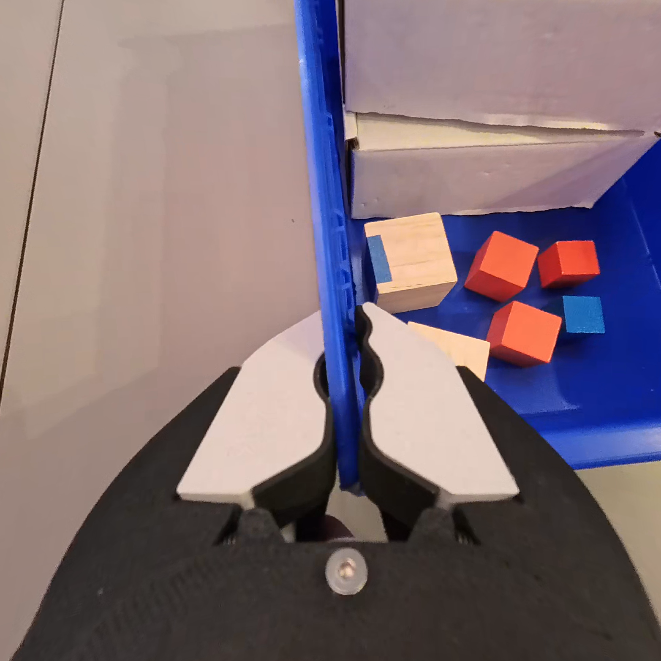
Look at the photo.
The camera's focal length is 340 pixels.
Which is the far one, the pale grey table @ (162, 192) or the spot at (467, 158)? the pale grey table @ (162, 192)
Tell me the distance from the camera to the blue bin @ (329, 237). 11.3 cm
Looking at this photo, what's the depth of the blue cube @ (583, 315)? 17.4 cm
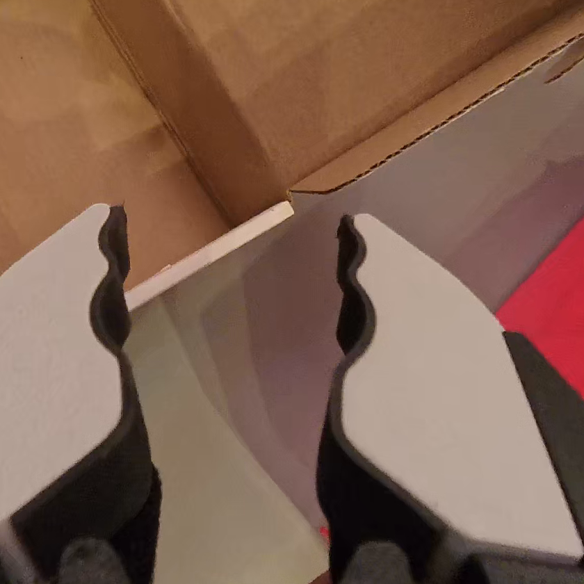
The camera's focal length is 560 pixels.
Which is the far one, the spot at (10, 274) or the spot at (167, 341)? the spot at (167, 341)
Tell me the distance from the camera to the spot at (4, 91). 20.3 cm
Looking at this photo, what's the depth of the spot at (423, 532)? 6.7 cm
